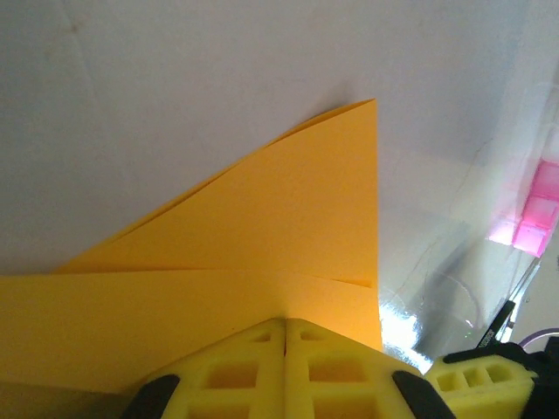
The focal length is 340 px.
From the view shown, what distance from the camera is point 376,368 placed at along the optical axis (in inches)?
2.55

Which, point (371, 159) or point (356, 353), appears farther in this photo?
point (371, 159)

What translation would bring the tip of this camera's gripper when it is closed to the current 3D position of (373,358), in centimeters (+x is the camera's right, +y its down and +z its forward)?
(1.7, -0.5, -2.5)

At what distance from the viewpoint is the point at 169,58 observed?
0.050 m

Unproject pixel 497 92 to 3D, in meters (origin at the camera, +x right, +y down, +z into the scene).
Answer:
(0.099, -0.053, 0.155)

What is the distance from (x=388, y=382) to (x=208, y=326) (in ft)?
0.123

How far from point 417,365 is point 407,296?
0.293ft

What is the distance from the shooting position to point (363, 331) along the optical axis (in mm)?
126

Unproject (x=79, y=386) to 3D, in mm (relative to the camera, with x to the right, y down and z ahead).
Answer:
(-34, 30, 58)

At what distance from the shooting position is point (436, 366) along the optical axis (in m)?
0.180

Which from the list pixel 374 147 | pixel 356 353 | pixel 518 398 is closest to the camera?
pixel 356 353

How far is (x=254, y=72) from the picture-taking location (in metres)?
0.061

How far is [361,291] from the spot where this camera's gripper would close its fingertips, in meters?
0.034

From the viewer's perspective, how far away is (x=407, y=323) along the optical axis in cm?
17.3

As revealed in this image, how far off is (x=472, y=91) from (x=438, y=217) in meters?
0.054

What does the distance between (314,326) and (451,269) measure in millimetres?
146

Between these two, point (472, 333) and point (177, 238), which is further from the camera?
point (472, 333)

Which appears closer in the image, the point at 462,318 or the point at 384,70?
the point at 384,70

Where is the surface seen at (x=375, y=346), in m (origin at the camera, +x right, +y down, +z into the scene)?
(0.038, 0.055, 0.138)

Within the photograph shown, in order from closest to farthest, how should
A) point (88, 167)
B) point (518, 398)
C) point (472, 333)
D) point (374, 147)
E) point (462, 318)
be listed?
point (88, 167), point (374, 147), point (518, 398), point (462, 318), point (472, 333)

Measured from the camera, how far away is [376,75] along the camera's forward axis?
0.087 meters

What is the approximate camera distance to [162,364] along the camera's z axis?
2.66 inches

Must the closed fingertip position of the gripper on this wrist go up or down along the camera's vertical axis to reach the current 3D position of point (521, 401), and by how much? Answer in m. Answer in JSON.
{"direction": "down", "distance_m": 0.055}

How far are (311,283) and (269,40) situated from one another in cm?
6.1

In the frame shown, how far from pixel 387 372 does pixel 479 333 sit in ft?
1.274

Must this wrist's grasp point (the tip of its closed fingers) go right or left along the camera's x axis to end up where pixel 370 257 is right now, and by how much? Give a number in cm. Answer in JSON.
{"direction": "right", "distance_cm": 2.8}

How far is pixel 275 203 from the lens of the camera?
0.249 ft
